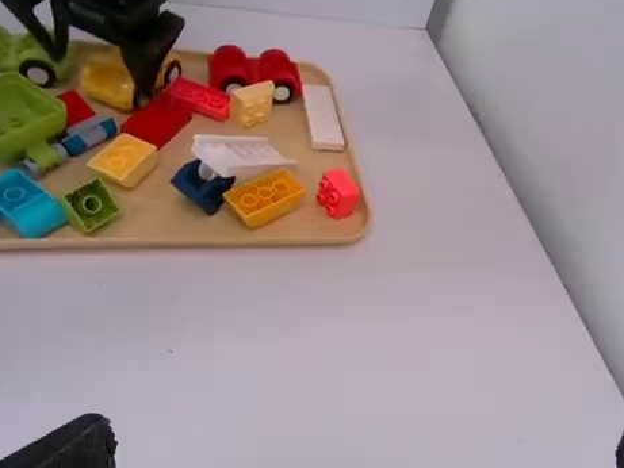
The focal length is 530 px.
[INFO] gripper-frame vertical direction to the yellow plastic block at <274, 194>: down
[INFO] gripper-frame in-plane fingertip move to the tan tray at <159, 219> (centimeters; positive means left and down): (17, 9)
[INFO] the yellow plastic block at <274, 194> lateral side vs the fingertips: left
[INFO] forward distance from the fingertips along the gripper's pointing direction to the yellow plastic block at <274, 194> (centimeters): 36
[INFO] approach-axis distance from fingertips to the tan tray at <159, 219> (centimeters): 32
